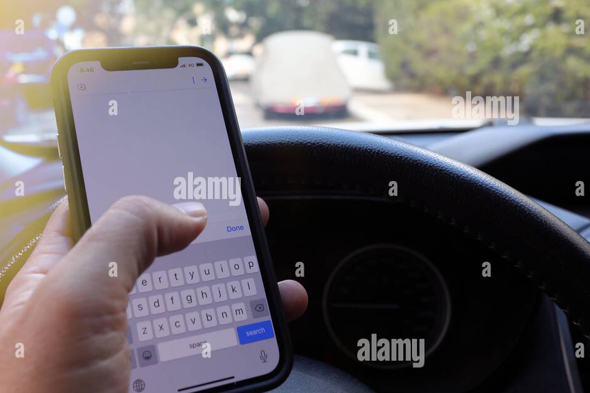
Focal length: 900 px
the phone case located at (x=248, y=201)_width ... 8 centimetres
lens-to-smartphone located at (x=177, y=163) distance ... 38 centimetres
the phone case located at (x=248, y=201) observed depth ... 39 centimetres
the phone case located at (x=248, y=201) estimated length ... 16 centimetres
